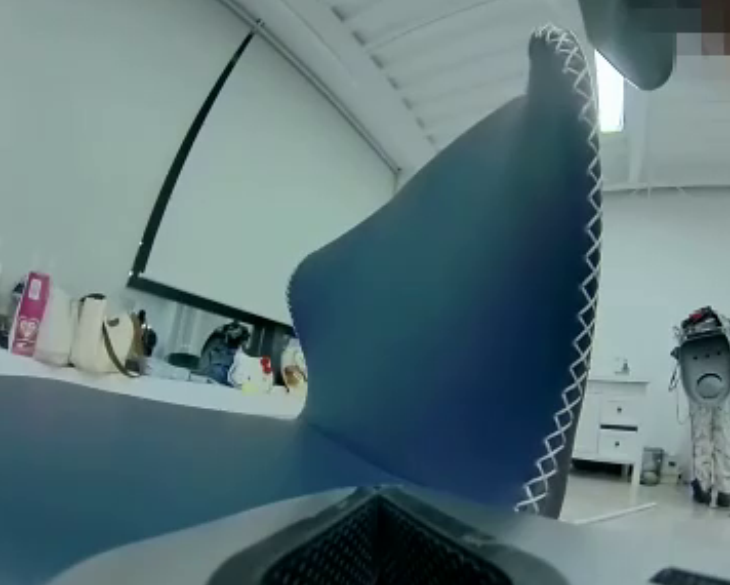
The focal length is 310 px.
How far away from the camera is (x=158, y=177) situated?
4.388 ft

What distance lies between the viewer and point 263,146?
1832 mm

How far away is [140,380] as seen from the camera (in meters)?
1.01

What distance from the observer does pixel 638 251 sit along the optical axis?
98.24 inches

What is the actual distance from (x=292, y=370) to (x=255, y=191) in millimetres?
1085

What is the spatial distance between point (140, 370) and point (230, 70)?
175.7 cm

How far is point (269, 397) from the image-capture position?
154.0 centimetres

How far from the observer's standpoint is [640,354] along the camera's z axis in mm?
2213

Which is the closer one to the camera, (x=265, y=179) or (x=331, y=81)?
(x=265, y=179)

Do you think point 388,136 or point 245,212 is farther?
point 388,136

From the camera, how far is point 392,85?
8.250ft

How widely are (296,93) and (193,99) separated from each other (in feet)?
2.69

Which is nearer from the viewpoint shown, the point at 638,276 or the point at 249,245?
the point at 249,245

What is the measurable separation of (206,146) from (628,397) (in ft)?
10.68

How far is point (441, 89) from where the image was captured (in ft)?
8.07

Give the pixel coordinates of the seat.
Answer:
(27, 471)

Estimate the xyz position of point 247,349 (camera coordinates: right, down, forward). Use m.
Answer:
(-0.707, 0.332, 1.763)

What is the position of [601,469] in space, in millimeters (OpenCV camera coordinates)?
(1893, 1345, 1826)
